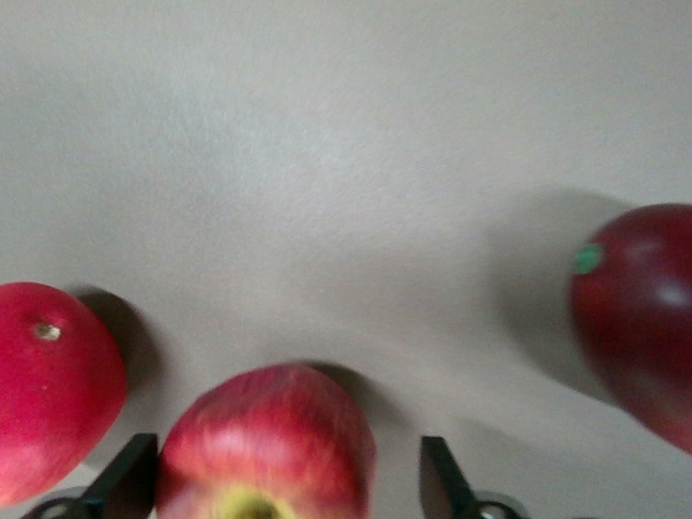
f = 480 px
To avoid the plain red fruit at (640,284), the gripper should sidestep left.
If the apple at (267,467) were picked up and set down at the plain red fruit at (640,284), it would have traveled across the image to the right.
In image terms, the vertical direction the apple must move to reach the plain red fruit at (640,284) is up.
